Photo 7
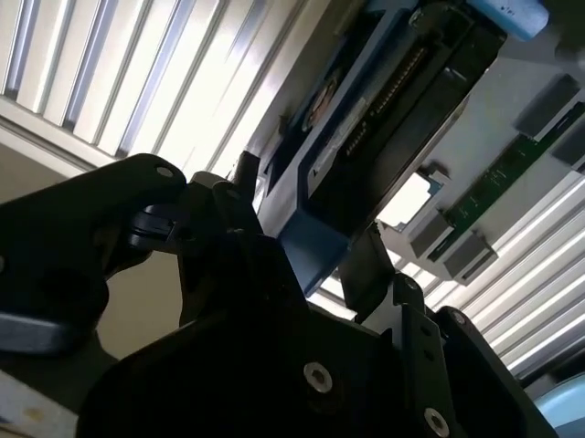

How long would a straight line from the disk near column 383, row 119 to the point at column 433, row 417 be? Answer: ~0.072 m
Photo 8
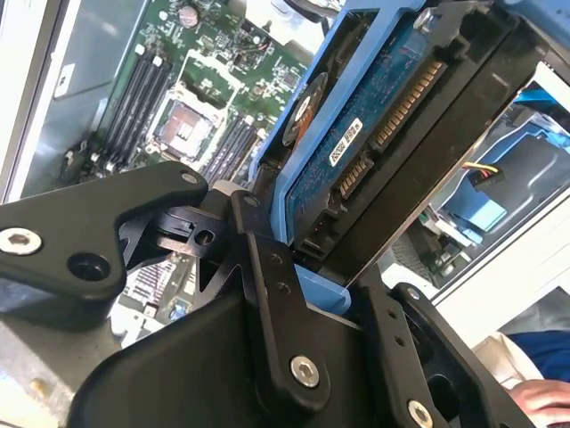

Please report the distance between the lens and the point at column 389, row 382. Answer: ~0.075 m
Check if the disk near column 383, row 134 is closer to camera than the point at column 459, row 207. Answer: yes
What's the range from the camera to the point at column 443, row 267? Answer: ~0.370 m
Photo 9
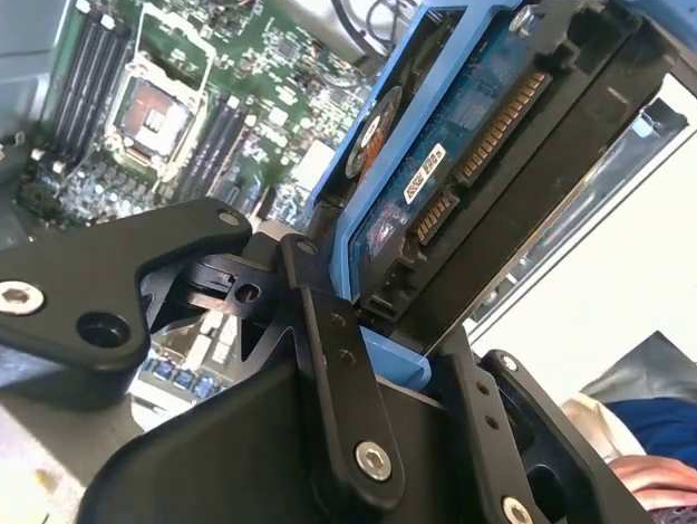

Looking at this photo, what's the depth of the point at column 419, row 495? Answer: ~0.074 m
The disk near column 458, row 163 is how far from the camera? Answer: ~0.097 m
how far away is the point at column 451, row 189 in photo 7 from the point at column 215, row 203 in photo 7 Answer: ~0.213 m
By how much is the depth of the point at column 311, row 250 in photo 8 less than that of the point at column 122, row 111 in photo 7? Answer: 0.156 m
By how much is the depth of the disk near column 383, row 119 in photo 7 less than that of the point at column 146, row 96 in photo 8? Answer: 0.315 m
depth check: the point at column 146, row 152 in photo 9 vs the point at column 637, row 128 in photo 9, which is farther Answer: the point at column 146, row 152 in photo 9
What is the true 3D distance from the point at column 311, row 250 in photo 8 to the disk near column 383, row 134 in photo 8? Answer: ~0.040 m
